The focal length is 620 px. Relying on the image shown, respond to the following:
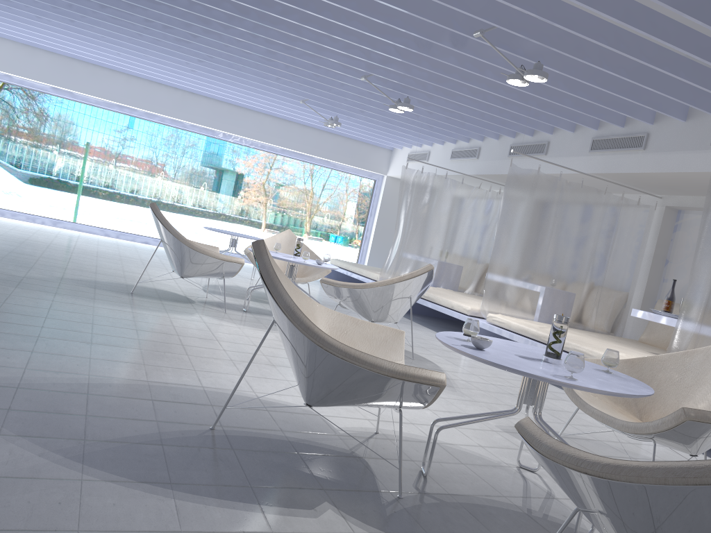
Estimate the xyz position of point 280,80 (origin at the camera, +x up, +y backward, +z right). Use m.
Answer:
(2.28, -7.52, -0.92)

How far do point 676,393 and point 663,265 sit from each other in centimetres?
417

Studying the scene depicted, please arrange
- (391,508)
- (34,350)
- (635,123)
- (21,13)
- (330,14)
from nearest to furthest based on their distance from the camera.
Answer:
1. (391,508)
2. (34,350)
3. (330,14)
4. (635,123)
5. (21,13)

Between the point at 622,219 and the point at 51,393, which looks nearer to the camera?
the point at 51,393

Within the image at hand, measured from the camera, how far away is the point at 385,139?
10.0 meters

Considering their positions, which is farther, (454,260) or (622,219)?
(454,260)

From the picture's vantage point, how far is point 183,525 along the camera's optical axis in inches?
64.4

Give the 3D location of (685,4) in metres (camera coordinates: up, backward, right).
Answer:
(1.46, -3.43, 1.84)

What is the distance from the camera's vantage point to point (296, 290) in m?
2.65

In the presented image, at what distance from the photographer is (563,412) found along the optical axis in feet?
13.4

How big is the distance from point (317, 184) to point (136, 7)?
6.64 metres

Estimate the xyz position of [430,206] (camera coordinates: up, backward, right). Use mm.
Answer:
(792, -8121, 984)

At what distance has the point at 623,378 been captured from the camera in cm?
238

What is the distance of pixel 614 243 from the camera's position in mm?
6563

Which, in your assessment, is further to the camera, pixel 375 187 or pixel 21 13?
pixel 375 187

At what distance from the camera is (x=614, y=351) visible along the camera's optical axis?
96.0 inches

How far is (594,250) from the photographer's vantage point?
648 cm

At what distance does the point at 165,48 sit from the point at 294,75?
1575 mm

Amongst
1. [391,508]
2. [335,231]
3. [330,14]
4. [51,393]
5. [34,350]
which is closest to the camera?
[391,508]

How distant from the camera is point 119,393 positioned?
8.38 feet

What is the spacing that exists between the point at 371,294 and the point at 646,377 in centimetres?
207

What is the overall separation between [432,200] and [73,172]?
6.45 m

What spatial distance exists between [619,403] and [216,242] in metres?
9.54
